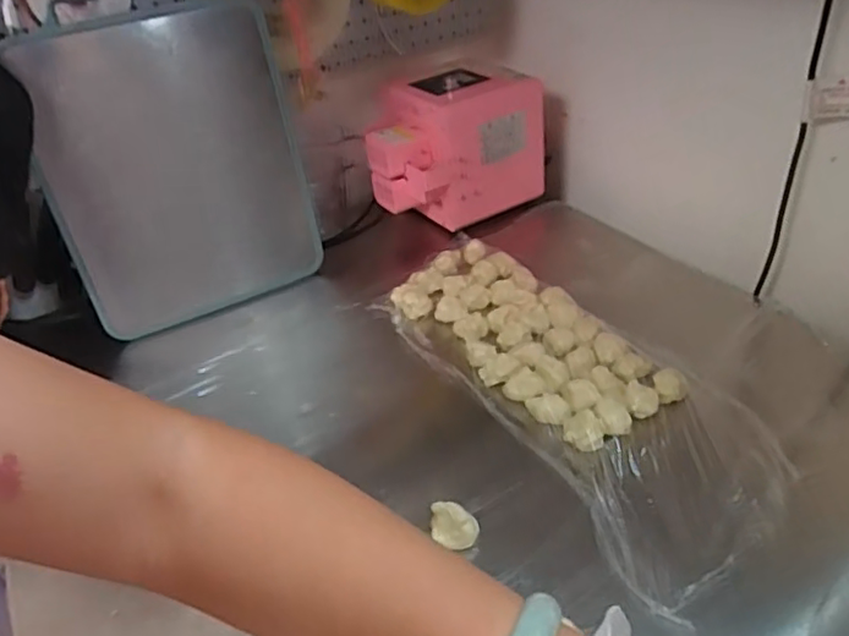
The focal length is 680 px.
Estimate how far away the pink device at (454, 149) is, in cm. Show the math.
Edges: (365, 149), (545, 149)
Real span ≈ 25.8 cm
Span in pixels = 545 - 365 = 180 px
Depth = focal length · real span / span in pixels = 680 · 25.8 / 180 = 97.5 cm
